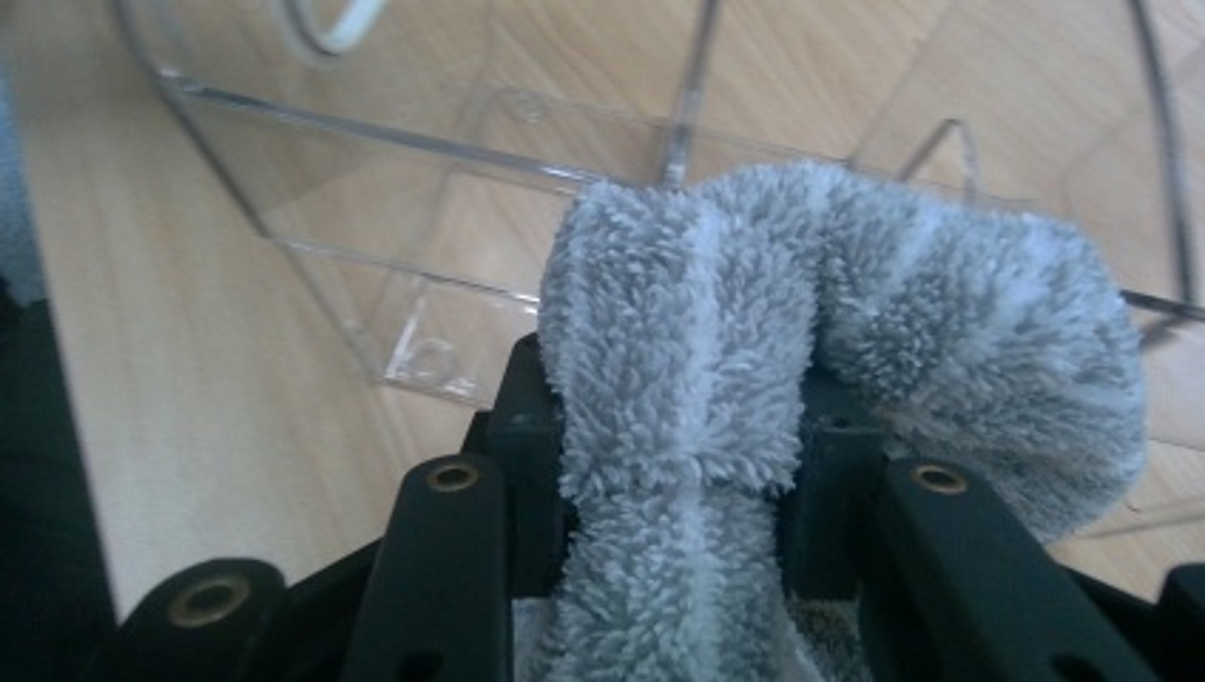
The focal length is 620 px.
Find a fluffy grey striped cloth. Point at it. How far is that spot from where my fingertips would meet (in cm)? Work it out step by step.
Where the fingertips would meet: pixel (650, 376), depth ≈ 11.2 cm
Fluffy grey striped cloth: pixel (794, 328), depth ≈ 8.1 cm
Ahead = object depth - fingertip depth = 8.1 - 11.2 = -3.1 cm
Right of the fingertips ≈ 1.7 cm
Down from the fingertips ≈ -0.8 cm
Total distance = √(ahead² + right² + down²) = √((-3.1)² + 1.7² + (-0.8)²) = 3.6 cm
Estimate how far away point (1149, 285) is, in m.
0.254
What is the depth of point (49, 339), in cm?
28.8
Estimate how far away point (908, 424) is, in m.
0.086
